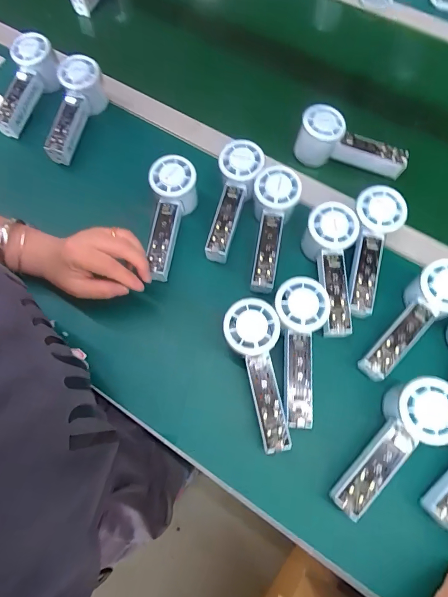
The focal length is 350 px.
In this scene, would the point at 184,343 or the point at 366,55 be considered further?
the point at 366,55

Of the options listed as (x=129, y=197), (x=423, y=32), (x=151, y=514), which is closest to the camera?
(x=151, y=514)

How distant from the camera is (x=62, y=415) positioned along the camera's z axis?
0.257 m

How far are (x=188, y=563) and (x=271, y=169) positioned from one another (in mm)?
1006

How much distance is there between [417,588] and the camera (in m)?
0.328

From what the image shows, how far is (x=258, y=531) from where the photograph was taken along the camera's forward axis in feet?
3.197

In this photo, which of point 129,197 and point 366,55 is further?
point 366,55

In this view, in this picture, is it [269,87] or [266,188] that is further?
[269,87]

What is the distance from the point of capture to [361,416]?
0.388m

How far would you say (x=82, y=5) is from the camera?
24.37 inches

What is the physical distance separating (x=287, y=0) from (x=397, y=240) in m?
0.600

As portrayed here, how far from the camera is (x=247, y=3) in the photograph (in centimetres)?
78.3

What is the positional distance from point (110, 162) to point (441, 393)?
556 millimetres

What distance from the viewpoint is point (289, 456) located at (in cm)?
37.7

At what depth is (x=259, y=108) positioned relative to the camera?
0.829 m

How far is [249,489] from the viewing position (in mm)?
363

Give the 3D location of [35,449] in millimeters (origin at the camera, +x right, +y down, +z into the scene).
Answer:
(-119, 95, 222)

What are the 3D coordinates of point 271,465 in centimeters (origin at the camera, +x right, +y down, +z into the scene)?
(5.0, 17.7, 37.3)

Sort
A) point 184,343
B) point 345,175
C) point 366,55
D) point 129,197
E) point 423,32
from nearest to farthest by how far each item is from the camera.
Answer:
point 184,343, point 345,175, point 129,197, point 423,32, point 366,55

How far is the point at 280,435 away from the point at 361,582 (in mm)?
152

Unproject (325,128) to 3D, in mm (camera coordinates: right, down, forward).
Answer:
(134, -223, 463)

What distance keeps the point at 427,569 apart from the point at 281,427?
185mm

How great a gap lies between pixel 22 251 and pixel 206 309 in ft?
0.746
